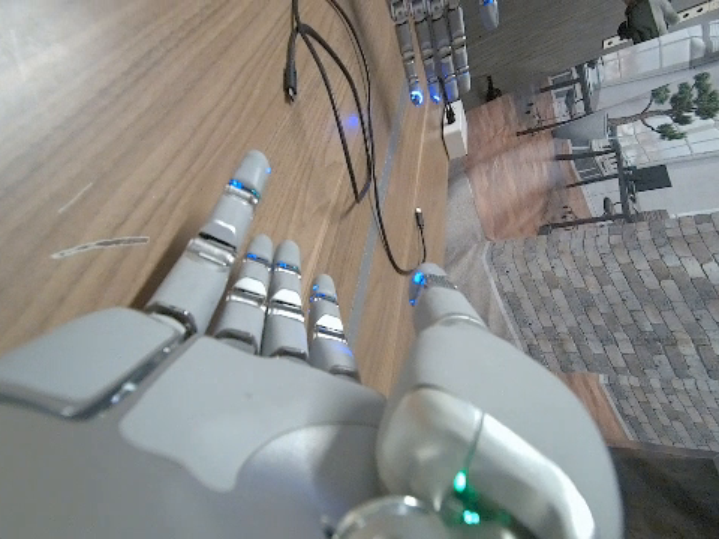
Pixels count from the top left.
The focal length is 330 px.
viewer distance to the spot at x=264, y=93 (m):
0.252
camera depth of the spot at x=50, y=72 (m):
0.134
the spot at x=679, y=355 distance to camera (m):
0.439
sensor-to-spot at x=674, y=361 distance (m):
0.438
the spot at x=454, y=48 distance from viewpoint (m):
0.436
